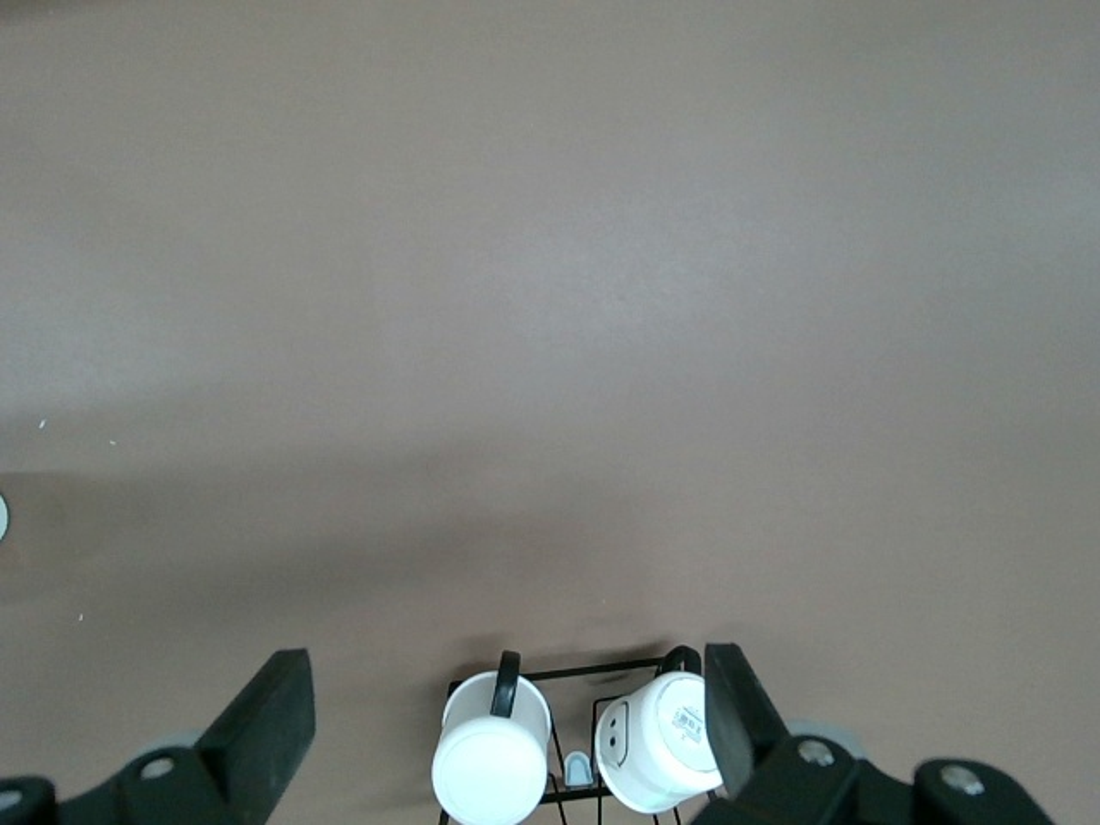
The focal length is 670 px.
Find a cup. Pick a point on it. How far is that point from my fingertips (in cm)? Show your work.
Where the fingertips would meet: at (510, 657), depth ≈ 16.4 cm
Cup: at (490, 755), depth ≈ 48.5 cm
Ahead = object depth - fingertip depth = 48.5 - 16.4 = 32.1 cm
Right of the fingertips ≈ -3.6 cm
Down from the fingertips ≈ 19.0 cm
Distance = √(ahead² + right² + down²) = √(32.1² + (-3.6)² + 19.0²) = 37.5 cm
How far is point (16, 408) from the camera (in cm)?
60.2
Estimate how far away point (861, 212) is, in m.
0.610
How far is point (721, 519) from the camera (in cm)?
63.6
